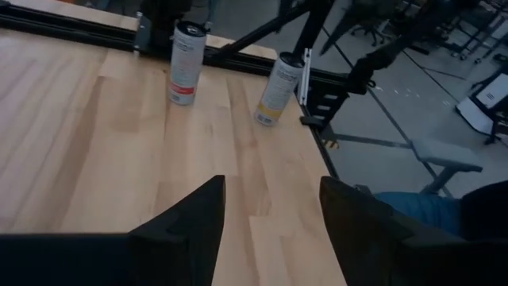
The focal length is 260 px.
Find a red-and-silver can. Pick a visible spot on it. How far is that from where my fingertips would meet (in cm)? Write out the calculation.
Where the fingertips would meet: pixel (279, 190), depth ≈ 11.0 cm
Red-and-silver can: pixel (189, 40), depth ≈ 44.3 cm
Forward = object depth - fingertip depth = 44.3 - 11.0 = 33.3 cm
Right of the fingertips ≈ -12.5 cm
Down from the fingertips ≈ -20.0 cm
Distance = sqrt(forward^2 + right^2 + down^2) = sqrt(33.3^2 + (-12.5)^2 + (-20.0)^2) = 40.8 cm
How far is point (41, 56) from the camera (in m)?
0.516
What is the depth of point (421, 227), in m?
0.064
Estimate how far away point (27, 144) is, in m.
0.380
